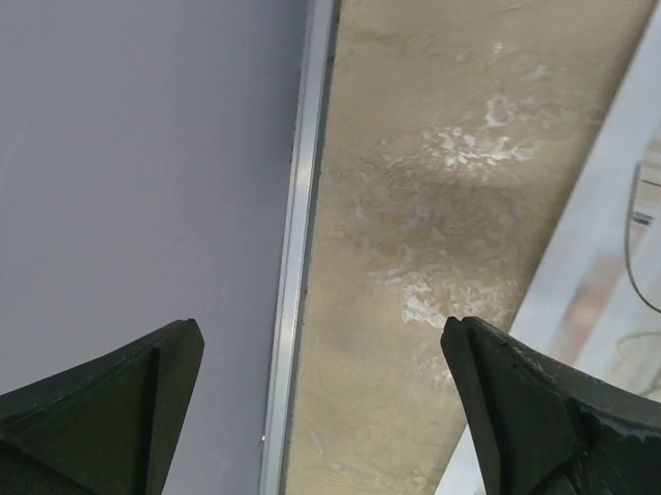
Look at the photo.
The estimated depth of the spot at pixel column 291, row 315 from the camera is 24.2cm.
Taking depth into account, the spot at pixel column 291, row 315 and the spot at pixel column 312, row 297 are 2.1cm apart.
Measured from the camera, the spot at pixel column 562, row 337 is 17.8cm away.
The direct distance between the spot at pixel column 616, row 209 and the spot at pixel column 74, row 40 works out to 19.7cm.
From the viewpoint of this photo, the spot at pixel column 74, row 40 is 14.4cm away.
